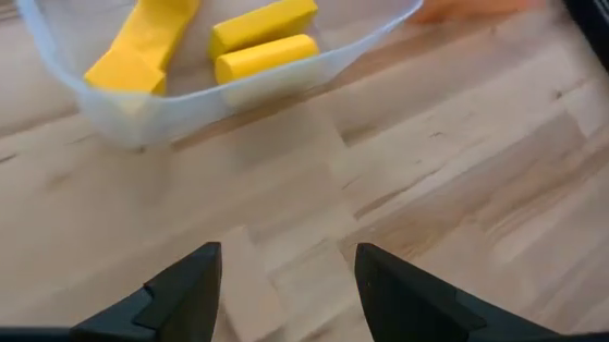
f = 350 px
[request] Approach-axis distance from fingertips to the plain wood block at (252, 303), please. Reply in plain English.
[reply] 78 mm along the approach axis.
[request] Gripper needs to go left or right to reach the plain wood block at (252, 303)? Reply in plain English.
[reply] That's left.
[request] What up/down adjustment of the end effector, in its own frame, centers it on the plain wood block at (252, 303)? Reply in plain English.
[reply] I'd say 73 mm down.
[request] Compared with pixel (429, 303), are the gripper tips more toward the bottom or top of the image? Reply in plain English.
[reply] The gripper tips are nearer the top of the image than pixel (429, 303).
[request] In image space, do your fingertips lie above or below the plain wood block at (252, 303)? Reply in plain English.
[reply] In the image, the fingertips are above the plain wood block at (252, 303).
